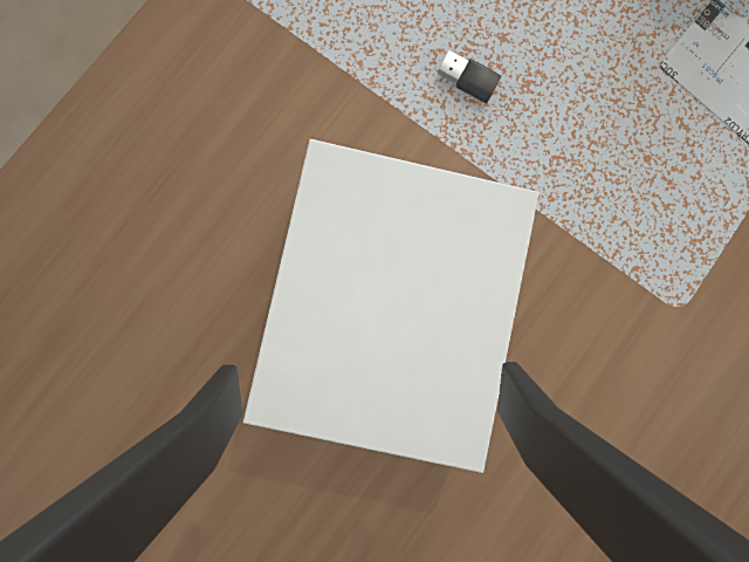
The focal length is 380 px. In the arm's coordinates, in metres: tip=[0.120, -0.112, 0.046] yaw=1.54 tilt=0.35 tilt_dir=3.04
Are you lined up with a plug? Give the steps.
Plug: pixel (469, 76)
Going straight down, the gripper lands at: (366, 359)
Error right in the picture ≈ 0.057 m
Error up in the picture ≈ 0.144 m
Picture right, in the arm's axes = (cos(yaw), sin(yaw)) = (cos(1.54), sin(1.54)) = (0.031, 1.000)
Picture up, in the arm's axes = (-sin(yaw), cos(yaw)) = (-1.000, 0.031)
Move = error right × picture right + error up × picture up = 0.057 × (0.031, 1.000) + 0.144 × (-1.000, 0.031) = (-0.142, 0.061) m
Goal = tip + move = (0.120, -0.112) + (-0.142, 0.061) = (-0.022, -0.051) m
Length of the move = √((-0.142)² + 0.061²) = 0.155 m
Lined up (within 0.02 m)? 0.155 ≥ 0.02, so no
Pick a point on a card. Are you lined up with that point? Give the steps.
Card: pixel (715, 64)
Going straight down, the gripper lands at: (366, 359)
Error right in the picture ≈ 0.200 m
Error up in the picture ≈ 0.158 m
Picture right, in the arm's axes = (cos(yaw), sin(yaw)) = (cos(1.54), sin(1.54)) = (0.031, 1.000)
Picture up, in the arm's axes = (-sin(yaw), cos(yaw)) = (-1.000, 0.031)
Move = error right × picture right + error up × picture up = 0.200 × (0.031, 1.000) + 0.158 × (-1.000, 0.031) = (-0.152, 0.205) m
Goal = tip + move = (0.120, -0.112) + (-0.152, 0.205) = (-0.032, 0.093) m
Length of the move = √((-0.152)² + 0.205²) = 0.255 m
Lined up (within 0.02 m)? 0.255 ≥ 0.02, so no
